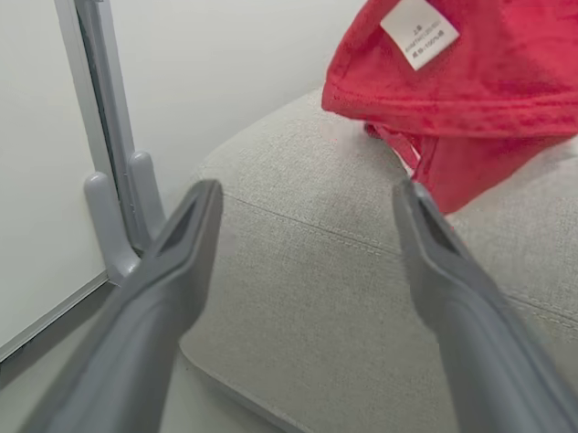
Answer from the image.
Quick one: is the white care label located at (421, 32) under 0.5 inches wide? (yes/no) no
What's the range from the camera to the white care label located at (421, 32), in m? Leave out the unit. 0.201
